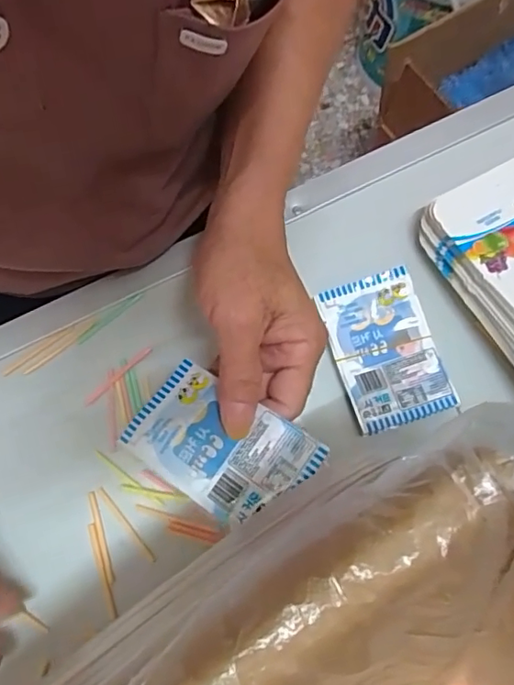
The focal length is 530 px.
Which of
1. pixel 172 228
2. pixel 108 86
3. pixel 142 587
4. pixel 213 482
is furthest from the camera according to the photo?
pixel 172 228

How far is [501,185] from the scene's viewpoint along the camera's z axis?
39.9 cm

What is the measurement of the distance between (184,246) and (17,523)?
0.763 ft

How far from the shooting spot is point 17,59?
20.6cm

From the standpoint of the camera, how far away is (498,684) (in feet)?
0.77

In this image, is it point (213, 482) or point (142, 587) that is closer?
point (213, 482)

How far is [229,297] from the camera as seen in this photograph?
0.28 metres

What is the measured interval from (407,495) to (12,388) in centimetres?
31.4

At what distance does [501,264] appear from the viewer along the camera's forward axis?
0.37 metres

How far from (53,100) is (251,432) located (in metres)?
0.19

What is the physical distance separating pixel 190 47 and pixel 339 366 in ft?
0.72

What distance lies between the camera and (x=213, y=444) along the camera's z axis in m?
0.29

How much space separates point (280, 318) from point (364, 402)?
4.42 inches

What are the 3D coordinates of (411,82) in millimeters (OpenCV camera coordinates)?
(214, -364, 814)

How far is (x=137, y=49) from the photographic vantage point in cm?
23.0

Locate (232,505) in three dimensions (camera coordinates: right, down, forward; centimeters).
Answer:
(-1.5, 9.0, 28.2)

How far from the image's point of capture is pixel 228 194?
309 mm

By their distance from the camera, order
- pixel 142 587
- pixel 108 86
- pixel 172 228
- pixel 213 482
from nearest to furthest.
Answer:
1. pixel 108 86
2. pixel 213 482
3. pixel 142 587
4. pixel 172 228

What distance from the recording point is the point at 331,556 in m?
0.14

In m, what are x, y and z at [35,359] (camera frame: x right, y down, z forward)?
(-0.166, 0.014, 0.384)

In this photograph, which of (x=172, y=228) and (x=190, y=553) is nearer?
(x=190, y=553)

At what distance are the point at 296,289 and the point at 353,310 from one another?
0.10 meters

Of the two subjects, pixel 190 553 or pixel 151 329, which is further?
pixel 151 329
